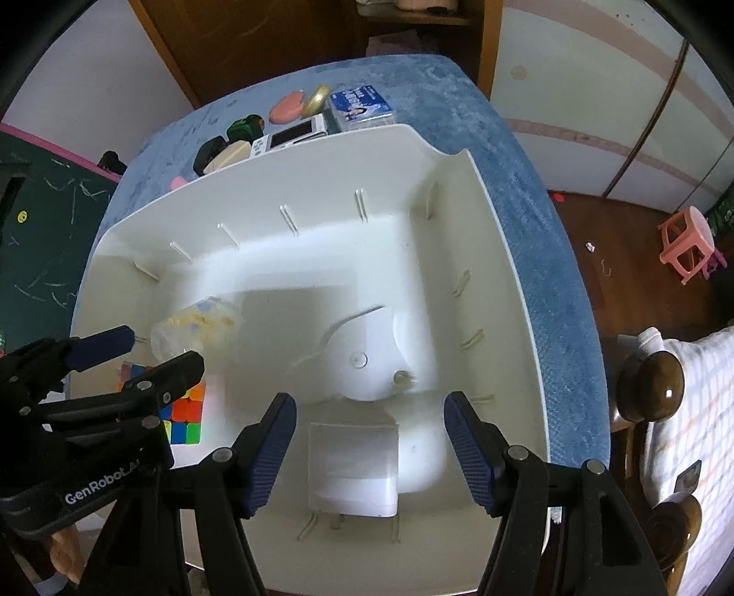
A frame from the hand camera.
Need to know if point (x=263, y=543) is further from the camera than point (x=257, y=183). No
Find the distance between point (x=263, y=543) and point (x=330, y=455). 0.075 m
Please report the distance between the lens and point (x=197, y=447). 0.184 m
Find the distance between point (x=183, y=422) and the camera. 0.168 m
